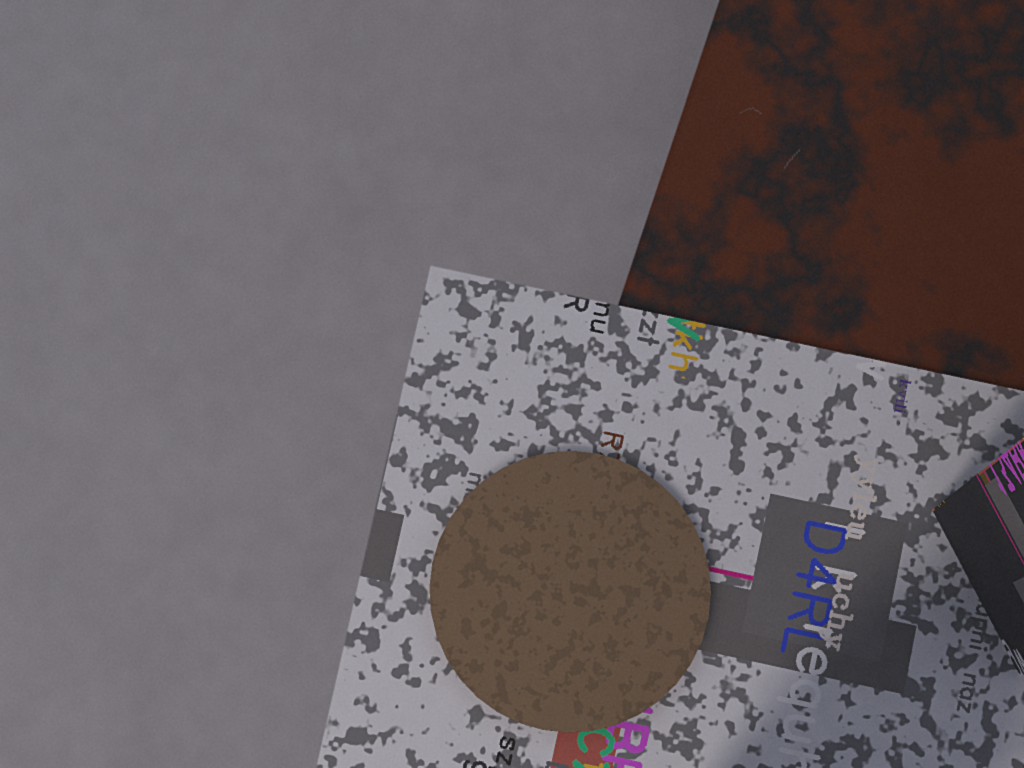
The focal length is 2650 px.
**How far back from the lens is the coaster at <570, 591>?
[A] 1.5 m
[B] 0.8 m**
[B] 0.8 m

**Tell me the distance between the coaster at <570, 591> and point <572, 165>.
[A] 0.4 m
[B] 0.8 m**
[B] 0.8 m

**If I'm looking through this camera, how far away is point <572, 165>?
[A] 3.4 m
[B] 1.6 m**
[B] 1.6 m

